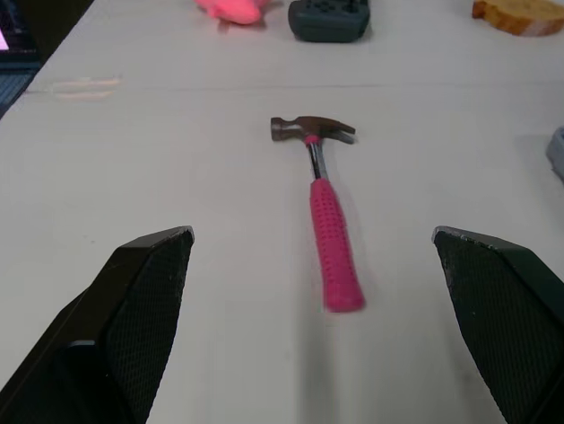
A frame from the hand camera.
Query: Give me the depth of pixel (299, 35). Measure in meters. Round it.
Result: 0.44
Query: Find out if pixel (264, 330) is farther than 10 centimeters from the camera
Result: Yes.
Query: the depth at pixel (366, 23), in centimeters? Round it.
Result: 42
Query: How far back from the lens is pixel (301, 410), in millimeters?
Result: 181
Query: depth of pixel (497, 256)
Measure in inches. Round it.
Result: 3
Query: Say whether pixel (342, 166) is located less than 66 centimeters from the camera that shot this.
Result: Yes.
